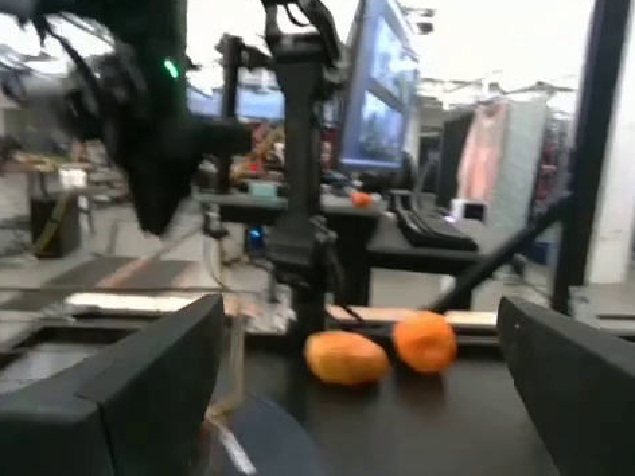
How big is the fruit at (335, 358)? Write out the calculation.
Physical size ~ 9.5 cm
Endpoints: (306, 358), (386, 358)
Size in pixels = 386 - 306 = 80 px
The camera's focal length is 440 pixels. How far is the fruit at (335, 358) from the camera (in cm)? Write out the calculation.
Depth = focal length * physical size / size in pixels = 440 * 9.5 / 80 = 52.2 cm
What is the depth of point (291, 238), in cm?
55.4
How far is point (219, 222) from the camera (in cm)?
110.8
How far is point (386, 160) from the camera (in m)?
1.276
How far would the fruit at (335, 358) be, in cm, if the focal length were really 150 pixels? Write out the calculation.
Depth = focal length * physical size / size in pixels = 150 * 9.5 / 80 = 17.8 cm
